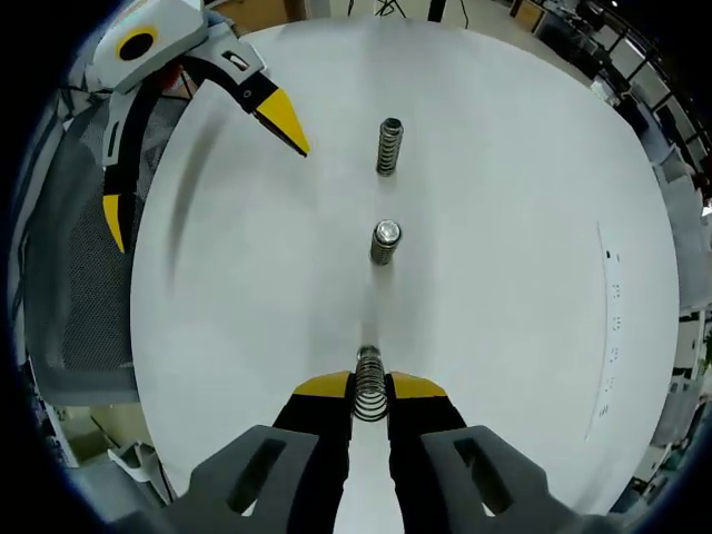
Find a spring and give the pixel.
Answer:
[371,402]

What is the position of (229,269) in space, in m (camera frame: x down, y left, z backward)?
(-0.002, 0.111, -0.171)

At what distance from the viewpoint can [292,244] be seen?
0.175m

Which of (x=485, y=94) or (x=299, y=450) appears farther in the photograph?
(x=485, y=94)

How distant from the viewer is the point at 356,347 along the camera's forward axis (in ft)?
0.537

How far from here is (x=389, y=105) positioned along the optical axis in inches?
7.80

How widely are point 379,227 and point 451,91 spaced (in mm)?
230

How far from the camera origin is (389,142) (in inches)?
5.68

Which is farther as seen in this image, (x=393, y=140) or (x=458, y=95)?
(x=458, y=95)

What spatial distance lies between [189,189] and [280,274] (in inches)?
5.77

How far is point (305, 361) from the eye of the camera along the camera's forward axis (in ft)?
0.530

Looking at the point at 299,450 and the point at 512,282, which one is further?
the point at 512,282

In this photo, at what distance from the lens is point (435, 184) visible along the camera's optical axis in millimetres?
184

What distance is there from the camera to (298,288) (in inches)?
6.67

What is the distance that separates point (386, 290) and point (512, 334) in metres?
0.114

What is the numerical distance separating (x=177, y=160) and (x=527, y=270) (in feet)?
1.281

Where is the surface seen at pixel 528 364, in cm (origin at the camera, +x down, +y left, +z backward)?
(8.2, -14.5, -16.1)

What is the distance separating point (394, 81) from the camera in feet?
0.674
